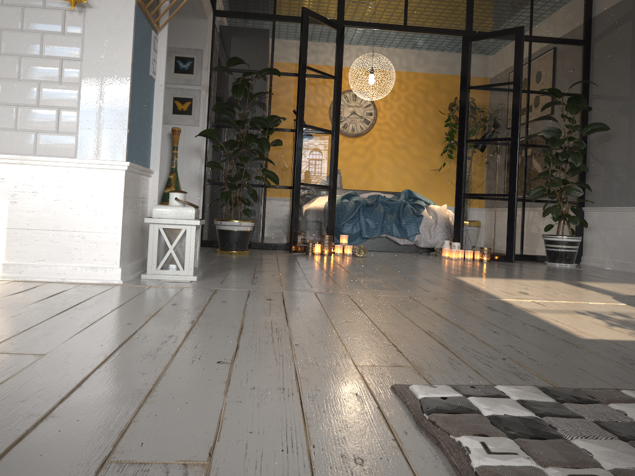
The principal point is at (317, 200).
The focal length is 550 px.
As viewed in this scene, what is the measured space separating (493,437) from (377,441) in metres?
0.20

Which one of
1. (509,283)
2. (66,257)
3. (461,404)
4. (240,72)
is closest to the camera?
(461,404)

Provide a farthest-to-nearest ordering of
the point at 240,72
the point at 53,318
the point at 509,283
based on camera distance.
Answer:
the point at 240,72, the point at 509,283, the point at 53,318

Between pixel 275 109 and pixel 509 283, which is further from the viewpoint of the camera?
pixel 275 109

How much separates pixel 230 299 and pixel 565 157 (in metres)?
3.98

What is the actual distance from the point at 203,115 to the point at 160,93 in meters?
2.14

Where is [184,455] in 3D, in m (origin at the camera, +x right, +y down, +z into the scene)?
(-0.21, 0.40, 0.87)

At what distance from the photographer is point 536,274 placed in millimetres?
4261

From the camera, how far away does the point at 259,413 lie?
1063mm

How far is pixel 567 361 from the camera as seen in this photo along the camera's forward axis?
1585mm

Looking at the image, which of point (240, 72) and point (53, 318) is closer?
point (53, 318)

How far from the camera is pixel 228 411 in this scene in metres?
1.06

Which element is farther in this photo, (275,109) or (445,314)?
(275,109)

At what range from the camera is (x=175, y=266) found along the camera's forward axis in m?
2.93

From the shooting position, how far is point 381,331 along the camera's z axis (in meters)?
1.87

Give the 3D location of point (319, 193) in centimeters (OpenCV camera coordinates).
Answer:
(2, -7, 539)

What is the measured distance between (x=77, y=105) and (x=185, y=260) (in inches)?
36.9

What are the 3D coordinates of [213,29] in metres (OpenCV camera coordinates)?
(-1.05, -1.72, 5.50)

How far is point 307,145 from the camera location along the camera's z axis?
523cm

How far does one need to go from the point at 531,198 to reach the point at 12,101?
442 cm

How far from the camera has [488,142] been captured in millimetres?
5516

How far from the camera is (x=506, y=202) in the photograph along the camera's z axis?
5.37 m

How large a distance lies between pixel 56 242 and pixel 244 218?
2898mm
